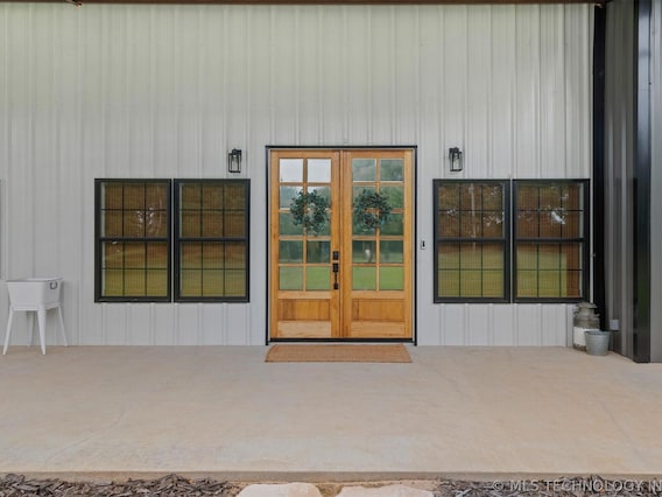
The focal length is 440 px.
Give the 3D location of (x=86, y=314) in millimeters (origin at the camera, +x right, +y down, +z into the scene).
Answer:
(-2873, 776, 5271)

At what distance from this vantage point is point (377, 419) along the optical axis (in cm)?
300

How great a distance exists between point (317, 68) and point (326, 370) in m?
3.41

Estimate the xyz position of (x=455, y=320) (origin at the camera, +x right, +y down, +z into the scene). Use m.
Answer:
(1.47, 0.85, 5.16)

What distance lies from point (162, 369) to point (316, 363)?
4.84 ft

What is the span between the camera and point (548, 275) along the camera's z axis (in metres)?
5.11

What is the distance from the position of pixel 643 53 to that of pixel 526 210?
1.89 meters

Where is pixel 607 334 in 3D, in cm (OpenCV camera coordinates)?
(294, 91, 458)

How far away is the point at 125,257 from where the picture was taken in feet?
17.3

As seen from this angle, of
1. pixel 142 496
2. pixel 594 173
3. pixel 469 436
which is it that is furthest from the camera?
pixel 594 173

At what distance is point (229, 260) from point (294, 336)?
118cm

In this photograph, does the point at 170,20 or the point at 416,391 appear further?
the point at 170,20

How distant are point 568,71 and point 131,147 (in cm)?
519

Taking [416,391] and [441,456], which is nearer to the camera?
[441,456]

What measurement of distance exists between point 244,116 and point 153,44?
1.34 meters

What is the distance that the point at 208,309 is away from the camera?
524 cm

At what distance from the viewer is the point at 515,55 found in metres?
5.09

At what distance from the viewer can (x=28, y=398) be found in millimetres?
3463

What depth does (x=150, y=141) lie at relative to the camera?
523 cm

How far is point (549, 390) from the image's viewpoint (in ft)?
11.6

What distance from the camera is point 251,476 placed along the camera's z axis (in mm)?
2338

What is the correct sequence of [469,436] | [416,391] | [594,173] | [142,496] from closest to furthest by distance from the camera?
[142,496]
[469,436]
[416,391]
[594,173]

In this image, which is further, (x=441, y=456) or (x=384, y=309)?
(x=384, y=309)
